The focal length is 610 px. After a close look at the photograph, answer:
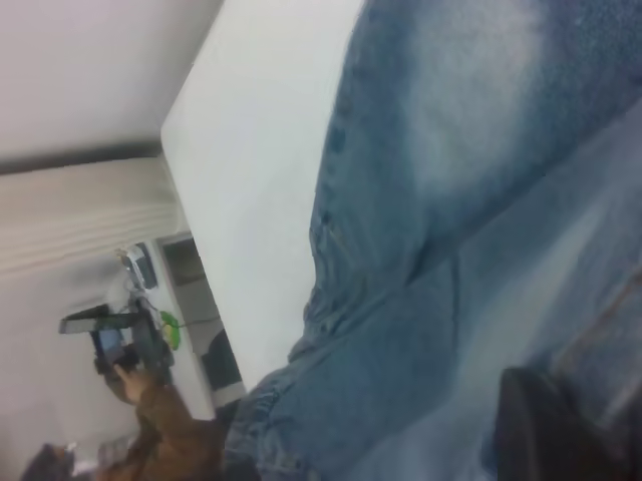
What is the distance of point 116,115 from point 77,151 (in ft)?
0.441

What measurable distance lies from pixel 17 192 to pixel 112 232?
0.520 ft

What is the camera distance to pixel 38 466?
1930 mm

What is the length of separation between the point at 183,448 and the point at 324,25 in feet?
5.151

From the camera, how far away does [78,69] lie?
0.800 metres

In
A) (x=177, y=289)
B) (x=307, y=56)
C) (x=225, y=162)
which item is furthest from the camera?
(x=177, y=289)

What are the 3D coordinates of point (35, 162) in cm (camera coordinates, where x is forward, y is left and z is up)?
(103.9, 47.2, 14.0)

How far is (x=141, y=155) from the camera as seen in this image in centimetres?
115.9

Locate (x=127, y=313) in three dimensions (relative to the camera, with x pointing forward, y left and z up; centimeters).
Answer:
(216.6, 66.3, -23.9)

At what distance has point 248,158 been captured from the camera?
0.706 metres

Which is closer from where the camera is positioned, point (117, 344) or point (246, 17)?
point (246, 17)

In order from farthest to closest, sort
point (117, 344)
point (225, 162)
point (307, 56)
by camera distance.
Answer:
point (117, 344) > point (225, 162) > point (307, 56)

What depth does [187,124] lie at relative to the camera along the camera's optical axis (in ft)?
2.807

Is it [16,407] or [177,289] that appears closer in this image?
[177,289]

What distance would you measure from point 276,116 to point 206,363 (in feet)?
4.072

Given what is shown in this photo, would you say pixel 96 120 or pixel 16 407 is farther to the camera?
pixel 16 407

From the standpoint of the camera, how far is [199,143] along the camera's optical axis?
0.832 m

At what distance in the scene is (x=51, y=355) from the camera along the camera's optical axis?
305.2 centimetres

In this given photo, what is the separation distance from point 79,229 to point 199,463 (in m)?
1.016

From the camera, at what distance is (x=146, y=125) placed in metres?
1.040

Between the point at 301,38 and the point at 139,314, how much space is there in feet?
5.631

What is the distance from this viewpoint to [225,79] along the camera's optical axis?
705 millimetres

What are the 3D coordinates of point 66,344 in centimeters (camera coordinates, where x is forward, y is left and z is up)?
(309.1, 125.0, -49.6)
